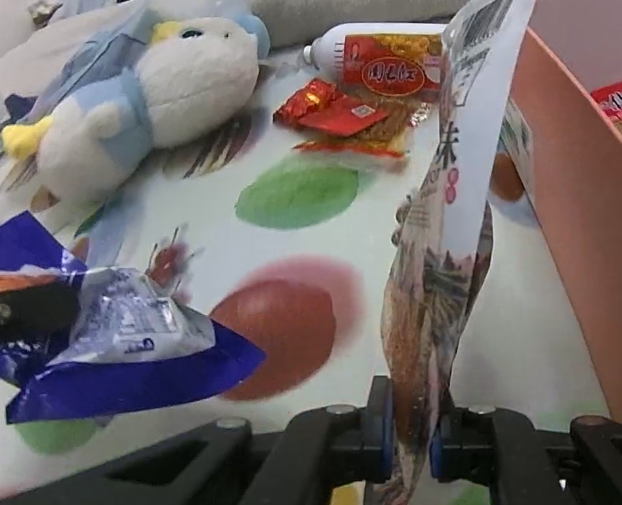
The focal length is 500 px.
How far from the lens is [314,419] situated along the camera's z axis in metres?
0.093

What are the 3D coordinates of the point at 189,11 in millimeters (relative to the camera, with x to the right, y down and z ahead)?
(-118, -216, 413)

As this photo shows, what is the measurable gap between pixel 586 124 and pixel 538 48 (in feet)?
0.177

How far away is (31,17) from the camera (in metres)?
1.537

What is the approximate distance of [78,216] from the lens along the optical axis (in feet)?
1.373

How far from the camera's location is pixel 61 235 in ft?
1.335

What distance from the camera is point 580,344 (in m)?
0.211

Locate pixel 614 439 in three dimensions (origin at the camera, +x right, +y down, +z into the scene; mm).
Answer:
(52, 33, 72)

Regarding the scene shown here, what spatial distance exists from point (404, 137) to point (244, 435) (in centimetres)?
30.0

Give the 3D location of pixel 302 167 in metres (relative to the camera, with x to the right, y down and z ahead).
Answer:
(-0.007, -0.061, 0.363)

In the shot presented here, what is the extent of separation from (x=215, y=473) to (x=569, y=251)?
19.5 cm

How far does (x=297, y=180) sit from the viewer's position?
0.353 meters

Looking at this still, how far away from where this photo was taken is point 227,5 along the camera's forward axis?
0.435 metres

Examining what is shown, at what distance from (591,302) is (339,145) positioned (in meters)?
0.227

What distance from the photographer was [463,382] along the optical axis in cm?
21.8

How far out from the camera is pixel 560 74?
16.6cm

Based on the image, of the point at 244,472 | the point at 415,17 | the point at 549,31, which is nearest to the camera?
the point at 244,472

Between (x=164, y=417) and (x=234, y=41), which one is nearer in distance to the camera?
(x=164, y=417)

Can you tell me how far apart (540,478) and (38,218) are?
0.491 metres

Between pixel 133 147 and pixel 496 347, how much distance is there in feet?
1.066

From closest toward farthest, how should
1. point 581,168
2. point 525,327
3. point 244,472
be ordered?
point 244,472, point 581,168, point 525,327

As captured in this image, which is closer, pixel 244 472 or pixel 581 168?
pixel 244 472

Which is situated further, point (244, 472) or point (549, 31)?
point (549, 31)
